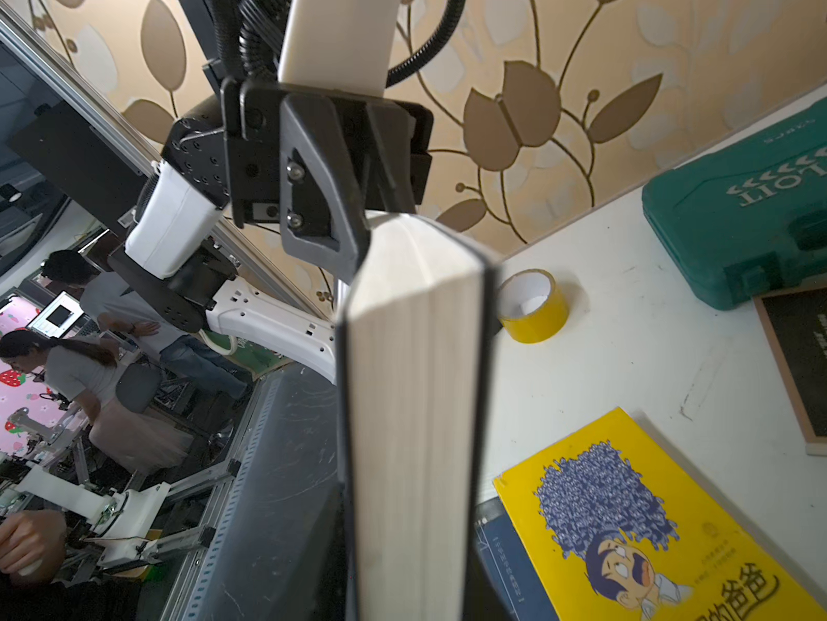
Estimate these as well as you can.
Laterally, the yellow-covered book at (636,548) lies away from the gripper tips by 8 inches to the right.
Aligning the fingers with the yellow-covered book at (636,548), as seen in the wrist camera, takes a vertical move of 8 inches down.
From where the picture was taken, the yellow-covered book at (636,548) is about 11 inches away.
